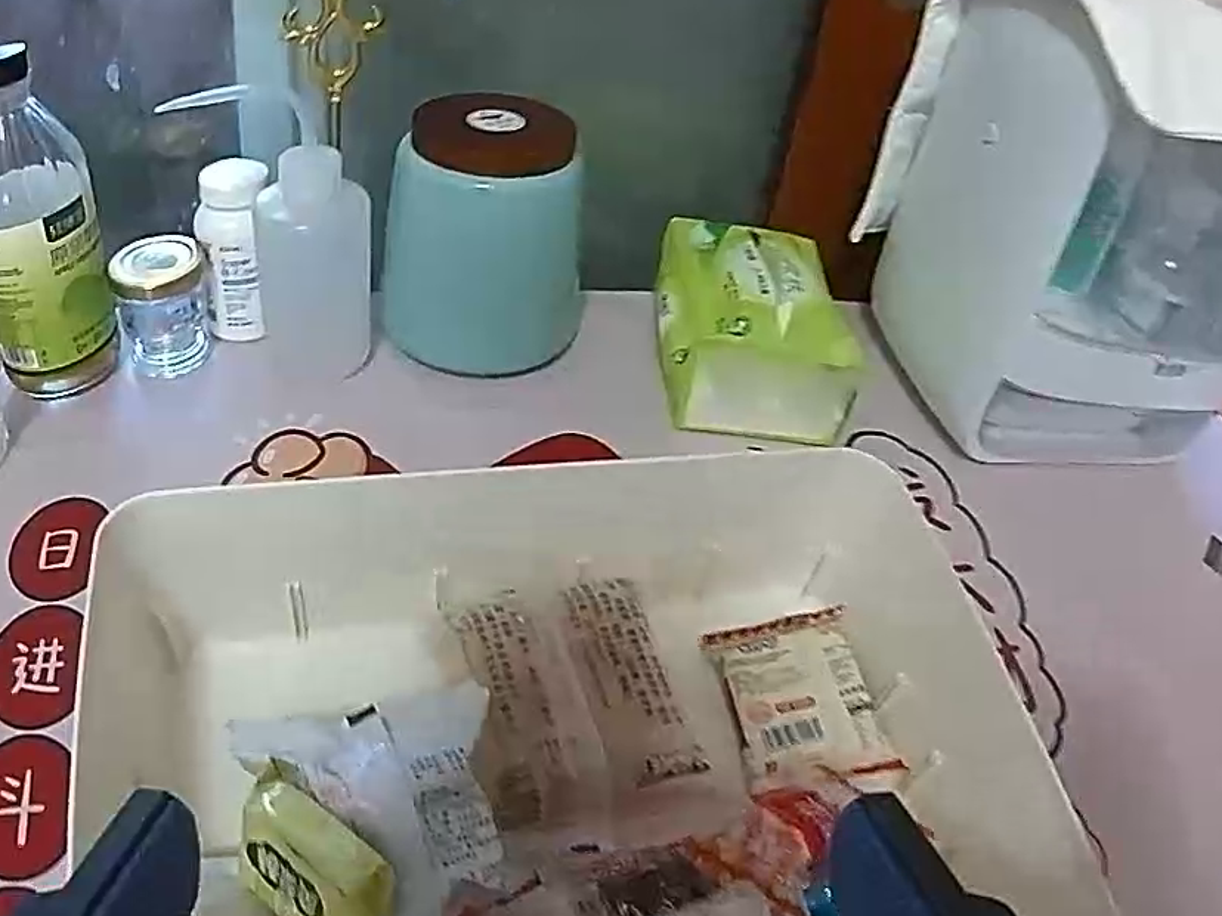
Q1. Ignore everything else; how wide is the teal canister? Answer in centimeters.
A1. 10.1 cm.

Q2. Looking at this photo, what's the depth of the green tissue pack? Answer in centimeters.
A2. 45.1 cm.

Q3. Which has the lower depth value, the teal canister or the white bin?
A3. The white bin.

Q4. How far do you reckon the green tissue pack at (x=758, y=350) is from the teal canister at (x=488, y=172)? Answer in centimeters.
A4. 16.5 cm.

